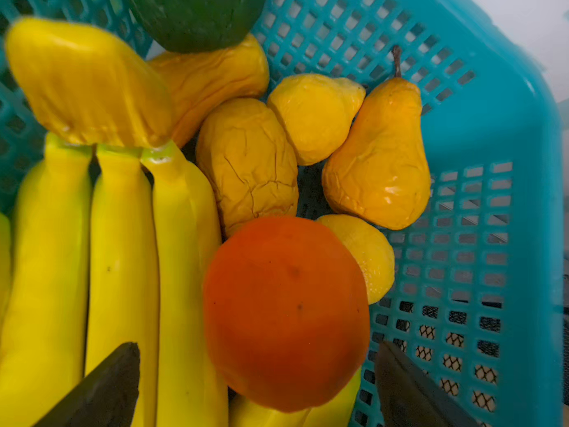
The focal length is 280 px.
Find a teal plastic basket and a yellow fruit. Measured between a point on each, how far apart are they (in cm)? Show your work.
Teal plastic basket: at (470, 310), depth ≈ 14.3 cm
Yellow fruit: at (314, 103), depth ≈ 15.9 cm
Offset in the image plane ≈ 13.1 cm
Depth offset = 15.9 - 14.3 = 1.6 cm
Distance = sqrt(offset in the image plane^2 + depth offset^2) = sqrt(13.1^2 + 1.6^2) = 13.2 cm
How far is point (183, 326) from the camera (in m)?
0.129
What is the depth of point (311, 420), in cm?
14.0
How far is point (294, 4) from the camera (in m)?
0.161
